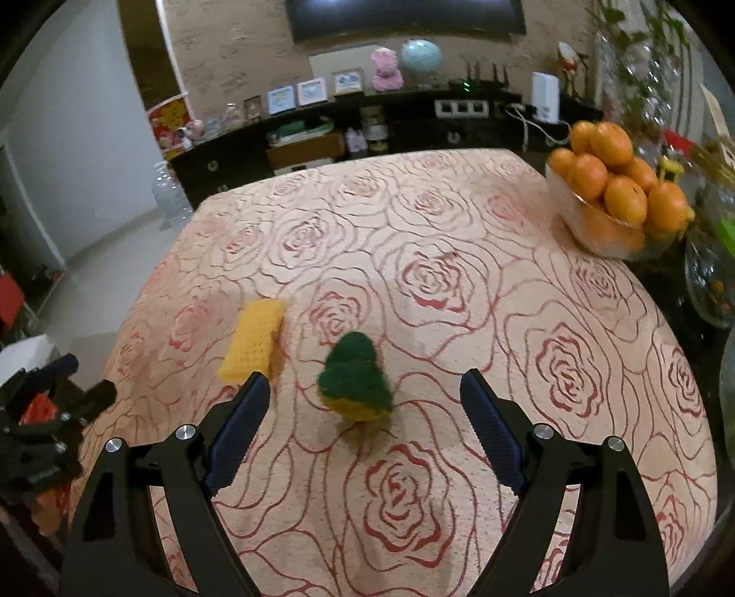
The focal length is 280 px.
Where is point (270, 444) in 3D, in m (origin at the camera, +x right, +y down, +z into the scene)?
(-0.065, 0.098, 0.171)

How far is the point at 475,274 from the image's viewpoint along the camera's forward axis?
0.808 ft

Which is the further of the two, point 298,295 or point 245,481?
point 298,295

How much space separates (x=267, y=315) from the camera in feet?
0.74

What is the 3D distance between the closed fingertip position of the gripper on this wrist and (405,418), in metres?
0.06

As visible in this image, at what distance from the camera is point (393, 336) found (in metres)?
0.22

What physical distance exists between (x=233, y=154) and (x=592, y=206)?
53.55 inches

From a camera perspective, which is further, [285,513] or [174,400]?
[174,400]

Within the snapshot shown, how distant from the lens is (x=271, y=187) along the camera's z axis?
47.3cm

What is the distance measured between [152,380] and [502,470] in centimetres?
29.9

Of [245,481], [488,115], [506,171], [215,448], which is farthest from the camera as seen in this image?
[488,115]

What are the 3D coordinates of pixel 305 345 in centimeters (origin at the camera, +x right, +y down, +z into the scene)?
(-4.8, 3.4, 22.5)

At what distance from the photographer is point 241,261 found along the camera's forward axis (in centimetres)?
32.2

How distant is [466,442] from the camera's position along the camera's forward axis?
6.02 inches

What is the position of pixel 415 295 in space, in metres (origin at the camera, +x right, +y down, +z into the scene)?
(0.043, -0.006, 0.241)

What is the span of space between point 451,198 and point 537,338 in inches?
8.92

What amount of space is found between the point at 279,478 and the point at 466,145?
49.78 inches

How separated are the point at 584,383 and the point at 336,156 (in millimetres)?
1317

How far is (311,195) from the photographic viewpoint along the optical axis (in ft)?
1.34

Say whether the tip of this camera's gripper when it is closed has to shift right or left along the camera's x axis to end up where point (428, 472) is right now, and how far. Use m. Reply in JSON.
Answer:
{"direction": "right", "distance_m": 0.037}

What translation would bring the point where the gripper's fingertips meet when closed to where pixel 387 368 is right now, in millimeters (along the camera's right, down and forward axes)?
(15, 11, 69)

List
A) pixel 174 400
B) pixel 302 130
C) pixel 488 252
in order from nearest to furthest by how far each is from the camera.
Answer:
pixel 174 400, pixel 488 252, pixel 302 130

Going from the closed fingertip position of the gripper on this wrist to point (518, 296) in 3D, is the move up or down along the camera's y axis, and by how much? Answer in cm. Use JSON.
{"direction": "up", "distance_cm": 4.2}

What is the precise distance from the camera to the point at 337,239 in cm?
31.7

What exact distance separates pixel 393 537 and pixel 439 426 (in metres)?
0.08

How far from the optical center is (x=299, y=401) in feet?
0.63

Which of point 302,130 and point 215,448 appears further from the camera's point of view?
point 302,130
